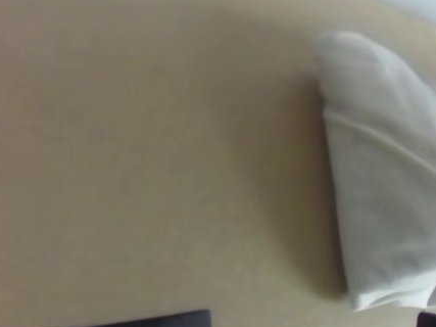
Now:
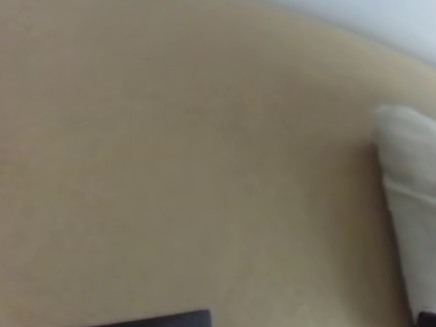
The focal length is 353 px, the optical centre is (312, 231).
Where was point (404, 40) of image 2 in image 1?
out of view
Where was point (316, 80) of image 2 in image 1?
[253, 19]
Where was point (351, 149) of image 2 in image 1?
[289, 84]
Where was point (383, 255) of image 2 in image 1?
[323, 192]
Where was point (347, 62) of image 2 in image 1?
[290, 1]
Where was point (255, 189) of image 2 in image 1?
[180, 129]
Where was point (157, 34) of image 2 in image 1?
out of view
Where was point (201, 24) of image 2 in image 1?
out of view
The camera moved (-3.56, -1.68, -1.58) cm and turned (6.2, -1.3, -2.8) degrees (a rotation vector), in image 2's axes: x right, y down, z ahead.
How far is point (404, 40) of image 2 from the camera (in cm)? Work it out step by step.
In image 1: out of view, so can't triangulate
Depth by eye ≈ 43.3 cm
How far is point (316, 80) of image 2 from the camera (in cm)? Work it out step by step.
In image 1: (253, 19)
Lens distortion: too large to triangulate
Depth by eye ≈ 26.6 cm
